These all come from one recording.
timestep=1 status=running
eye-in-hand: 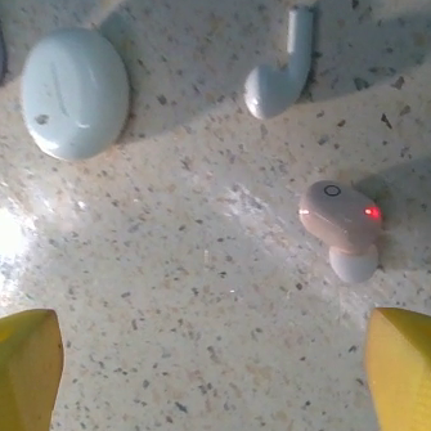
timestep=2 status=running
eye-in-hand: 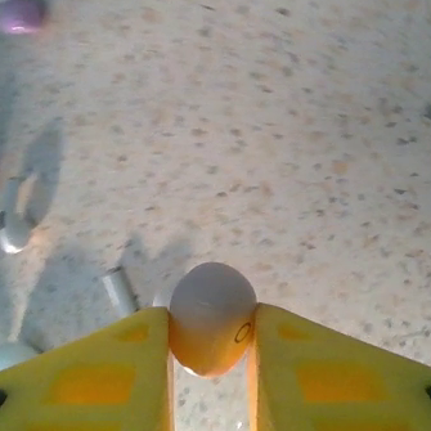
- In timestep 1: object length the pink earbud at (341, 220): 2.7 cm
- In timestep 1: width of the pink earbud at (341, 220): 1.6 cm
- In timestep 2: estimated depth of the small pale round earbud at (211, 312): 8.1 cm
